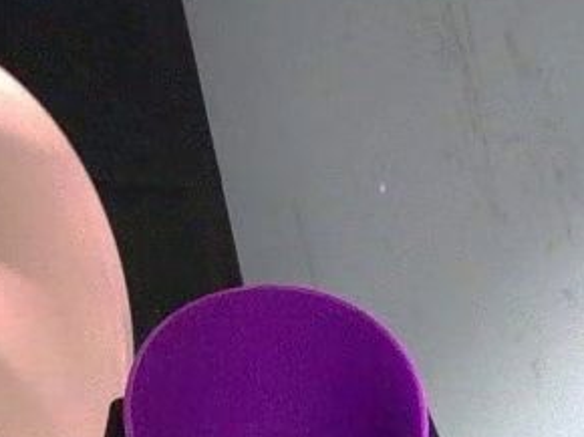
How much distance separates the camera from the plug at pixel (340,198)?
No plug in view, so I can't say.
